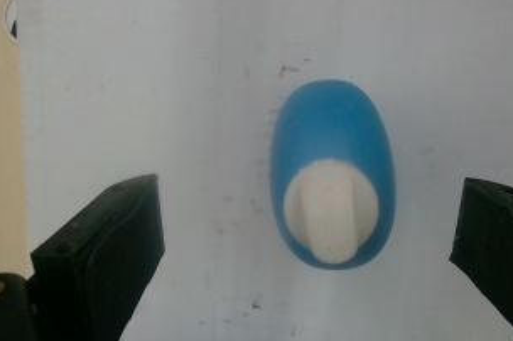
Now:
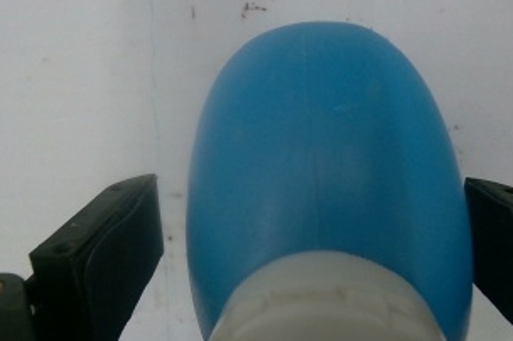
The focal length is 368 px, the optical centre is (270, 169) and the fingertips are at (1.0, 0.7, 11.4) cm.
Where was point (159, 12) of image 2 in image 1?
[224, 71]
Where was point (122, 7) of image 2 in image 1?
[200, 68]
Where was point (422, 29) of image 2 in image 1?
[402, 83]
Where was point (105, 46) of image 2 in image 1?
[186, 93]
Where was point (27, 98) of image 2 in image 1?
[127, 128]
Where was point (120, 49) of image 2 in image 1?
[196, 95]
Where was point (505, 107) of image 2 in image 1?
[462, 136]
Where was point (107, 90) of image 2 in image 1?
[184, 123]
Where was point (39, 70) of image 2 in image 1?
[137, 109]
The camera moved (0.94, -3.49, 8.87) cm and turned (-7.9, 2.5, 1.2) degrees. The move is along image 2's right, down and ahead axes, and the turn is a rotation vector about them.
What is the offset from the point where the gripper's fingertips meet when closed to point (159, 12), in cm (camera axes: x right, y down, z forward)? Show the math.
In image 1: (224, 71)
Lens distortion: small
With the camera's turn undone = (224, 71) rotated by (7.9, -2.5, -1.2) degrees = (202, 15)
Parallax in x = 202 - 159 = 43 px
Pixels from centre = 202 - 270 = -68 px
Depth = (focal length × move right - pixels from centre × move ahead) / parallax = (368 × 0.94 - (-68) × 8.87) / 43 = (345.92 - (-603.16)) / 43 = 949.08 / 43 = 22.1 cm
Right of the camera = (x - centre x) × depth / focal length = (159 - 270) × 22.1 / 368 = -6.7 cm
Down from the camera = (y - centre y) × depth / focal length = (12 - 169) × 22.1 / 368 = -9.4 cm
From the fingertips = (right, down, depth) - fingertips = (-6.7, -9.4, 22.1) - (1.0, 0.7, 11.4) = (-7.7, -10.1, 10.7) cm
Between the fingers? no
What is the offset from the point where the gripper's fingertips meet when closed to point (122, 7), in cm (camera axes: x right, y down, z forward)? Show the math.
In image 1: (200, 68)
Lens distortion: small
With the camera's turn undone = (200, 68) rotated by (7.9, -2.5, -1.2) degrees = (176, 11)
Parallax in x = 176 - 122 = 54 px
Pixels from centre = 176 - 270 = -94 px
Depth = (focal length × move right - pixels from centre × move ahead) / parallax = (368 × 0.94 - (-94) × 8.87) / 54 = (345.92 - (-833.78)) / 54 = 1179.7 / 54 = 21.8 cm
Right of the camera = (x - centre x) × depth / focal length = (122 - 270) × 21.8 / 368 = -8.8 cm
Down from the camera = (y - centre y) × depth / focal length = (7 - 169) × 21.8 / 368 = -9.6 cm
From the fingertips = (right, down, depth) - fingertips = (-8.8, -9.6, 21.8) - (1.0, 0.7, 11.4) = (-9.8, -10.3, 10.4) cm
Between the fingers? no
